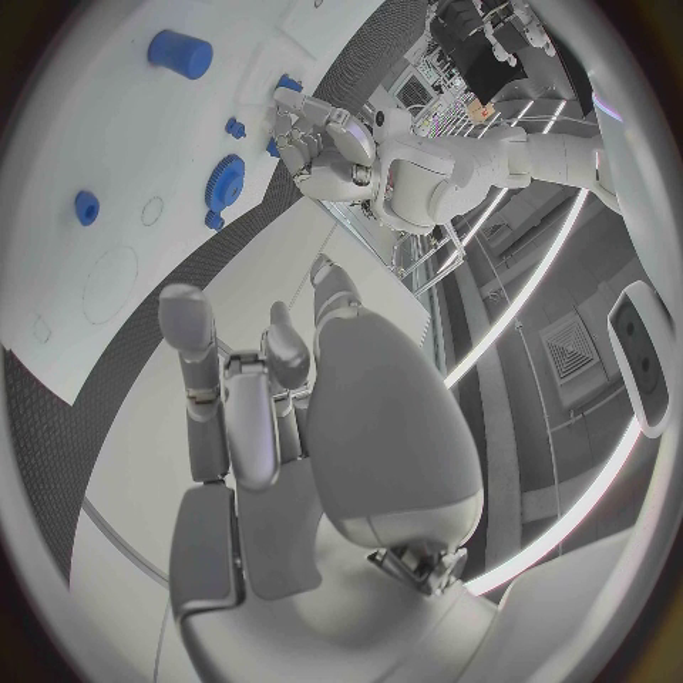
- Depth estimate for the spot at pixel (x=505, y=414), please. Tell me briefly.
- 1752 millimetres from the camera.
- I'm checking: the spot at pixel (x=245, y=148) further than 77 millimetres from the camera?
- Yes.
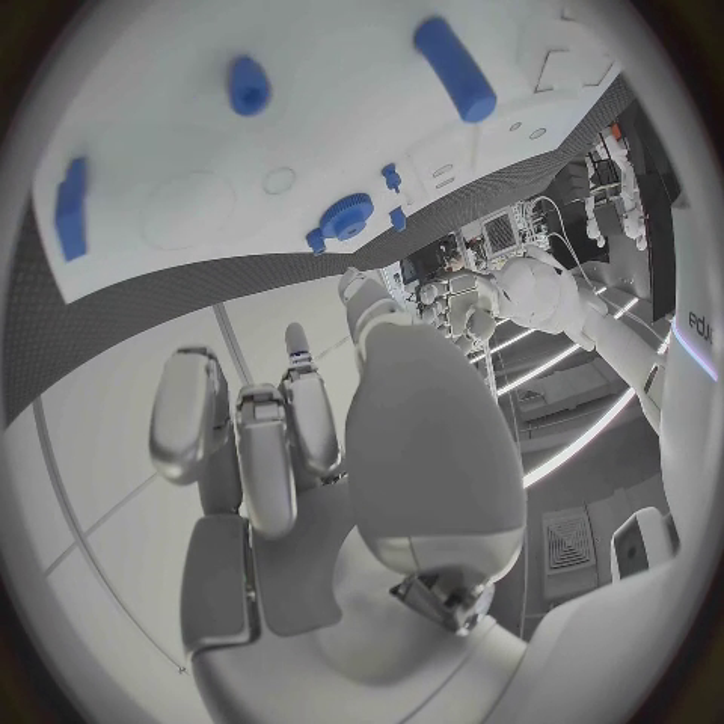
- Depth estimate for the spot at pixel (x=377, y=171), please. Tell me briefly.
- 155 millimetres from the camera.
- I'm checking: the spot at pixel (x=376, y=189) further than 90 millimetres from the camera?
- Yes.
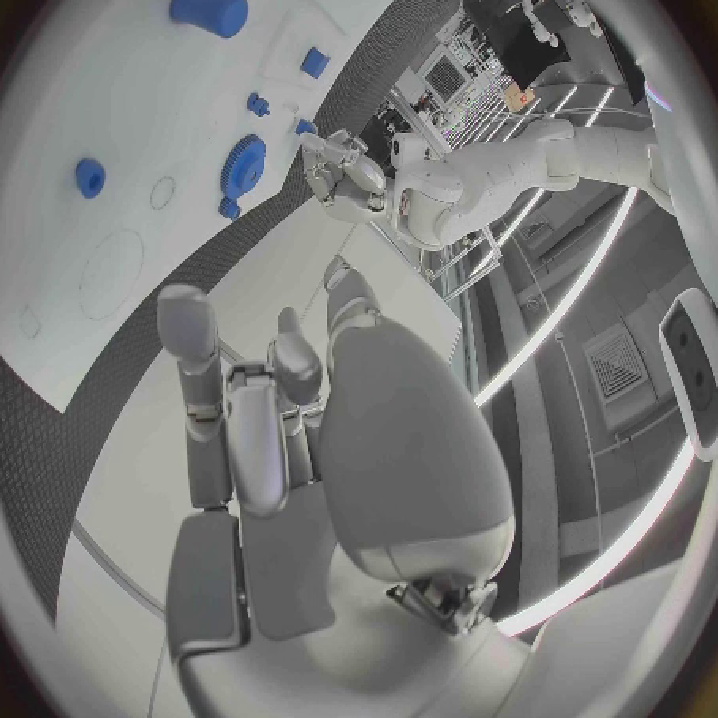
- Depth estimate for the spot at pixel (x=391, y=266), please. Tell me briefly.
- 1397 millimetres from the camera.
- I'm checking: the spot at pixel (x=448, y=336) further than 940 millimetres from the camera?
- Yes.
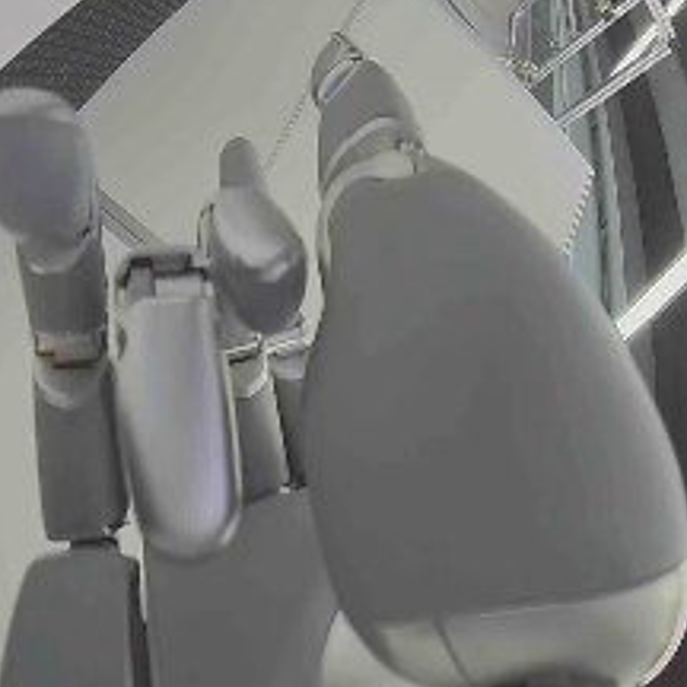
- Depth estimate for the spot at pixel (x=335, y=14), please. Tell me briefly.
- 1210 millimetres from the camera.
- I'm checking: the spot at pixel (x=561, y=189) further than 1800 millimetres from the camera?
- No.
